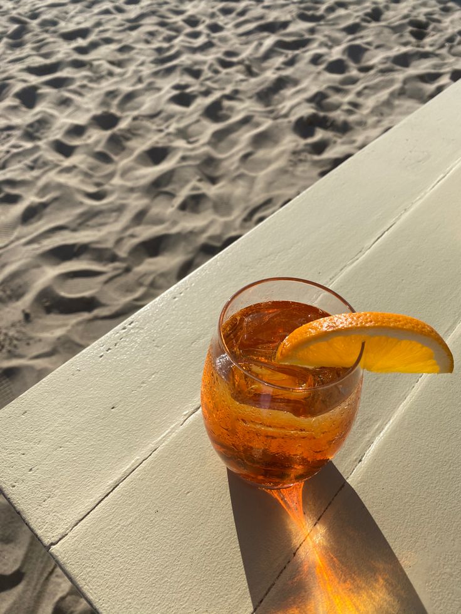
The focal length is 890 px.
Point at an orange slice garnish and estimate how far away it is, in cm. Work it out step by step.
Pixel: (377, 340)
Edge pixels: (283, 340), (448, 348)
Span in pixels = √((448 − 283)² + (348 − 340)²) = 165 px
Real span ≈ 8.0 cm
Distance from the camera = focal length × real span / span in pixels = 890 × 8.0 / 165 = 43.2 cm
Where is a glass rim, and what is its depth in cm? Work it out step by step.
Pixel: (259, 378)
Edge pixels: (224, 303), (354, 370)
Span in pixels = √((354 − 224)² + (370 − 303)²) = 146 px
Real span ≈ 7.4 cm
Distance from the camera = focal length × real span / span in pixels = 890 × 7.4 / 146 = 45.1 cm
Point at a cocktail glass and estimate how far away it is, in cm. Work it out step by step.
Pixel: (275, 393)
Edge pixels: (271, 279), (279, 487)
Span in pixels = √((279 − 271)² + (487 − 279)²) = 208 px
Real span ≈ 10.9 cm
Distance from the camera = focal length × real span / span in pixels = 890 × 10.9 / 208 = 46.6 cm
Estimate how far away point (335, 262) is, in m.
0.646
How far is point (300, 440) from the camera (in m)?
0.451
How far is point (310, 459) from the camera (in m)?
0.464
